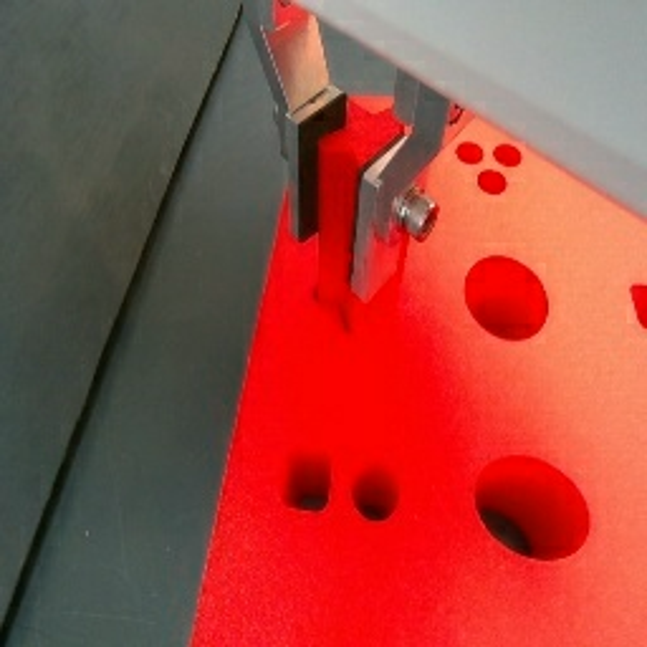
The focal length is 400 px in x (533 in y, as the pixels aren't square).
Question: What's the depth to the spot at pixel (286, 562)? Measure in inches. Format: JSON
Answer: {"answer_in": 5.2}

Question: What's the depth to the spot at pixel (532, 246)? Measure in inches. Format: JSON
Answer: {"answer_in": 7.3}

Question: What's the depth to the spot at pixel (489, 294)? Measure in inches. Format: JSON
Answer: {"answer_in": 7.7}

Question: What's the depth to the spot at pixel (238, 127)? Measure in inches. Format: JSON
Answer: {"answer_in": 13.0}

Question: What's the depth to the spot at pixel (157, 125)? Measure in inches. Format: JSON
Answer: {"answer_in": 11.9}

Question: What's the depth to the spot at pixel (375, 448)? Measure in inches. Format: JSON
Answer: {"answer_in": 5.9}

